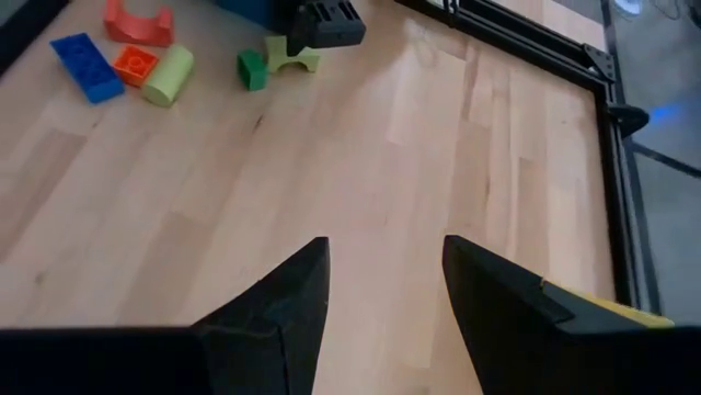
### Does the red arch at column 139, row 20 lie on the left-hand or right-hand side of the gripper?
The answer is left.

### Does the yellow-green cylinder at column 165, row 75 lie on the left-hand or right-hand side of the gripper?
The answer is left.

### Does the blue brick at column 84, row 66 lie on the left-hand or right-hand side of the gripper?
The answer is left.

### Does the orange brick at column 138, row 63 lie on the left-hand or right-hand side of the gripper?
The answer is left.

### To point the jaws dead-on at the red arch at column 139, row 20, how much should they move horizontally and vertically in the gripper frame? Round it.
In gripper coordinates, pointing the fingers straight at the red arch at column 139, row 20 calls for a shift of 23 centimeters left and 10 centimeters up.

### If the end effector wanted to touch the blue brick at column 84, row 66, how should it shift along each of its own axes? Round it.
The gripper should go 26 centimeters left, 6 centimeters up and 26 centimeters forward.

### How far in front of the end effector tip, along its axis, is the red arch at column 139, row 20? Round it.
About 32 centimeters.

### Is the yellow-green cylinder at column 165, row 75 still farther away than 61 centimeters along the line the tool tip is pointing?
nope

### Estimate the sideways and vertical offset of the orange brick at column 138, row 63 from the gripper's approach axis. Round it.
You'd move 22 centimeters left and 6 centimeters up.

